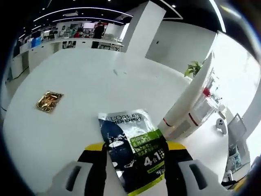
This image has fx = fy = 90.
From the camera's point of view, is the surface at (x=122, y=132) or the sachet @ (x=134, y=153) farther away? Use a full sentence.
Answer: Ranking the sachet @ (x=134, y=153) and the surface at (x=122, y=132) by depth, the farther comes out as the surface at (x=122, y=132).
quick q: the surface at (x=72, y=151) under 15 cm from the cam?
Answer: yep
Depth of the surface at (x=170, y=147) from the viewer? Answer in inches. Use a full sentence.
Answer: The depth of the surface at (x=170, y=147) is 3.6 in.
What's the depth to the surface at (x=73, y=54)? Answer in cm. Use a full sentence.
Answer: The z-distance from the camera to the surface at (x=73, y=54) is 38.0 cm.
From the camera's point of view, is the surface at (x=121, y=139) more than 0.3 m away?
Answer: nope
